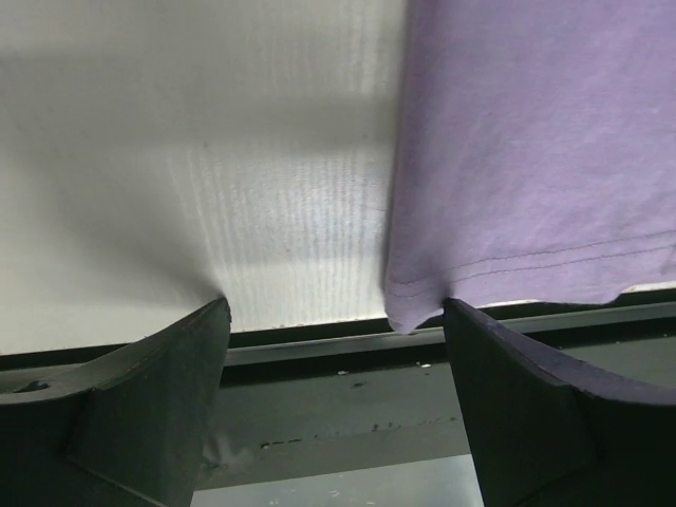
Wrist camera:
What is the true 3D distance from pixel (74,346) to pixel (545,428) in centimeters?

15.4

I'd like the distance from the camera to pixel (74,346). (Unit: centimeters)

15.0

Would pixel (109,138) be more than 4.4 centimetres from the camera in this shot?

Yes.

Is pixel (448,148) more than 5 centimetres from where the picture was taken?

Yes.

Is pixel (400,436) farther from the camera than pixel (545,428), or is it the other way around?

pixel (400,436)

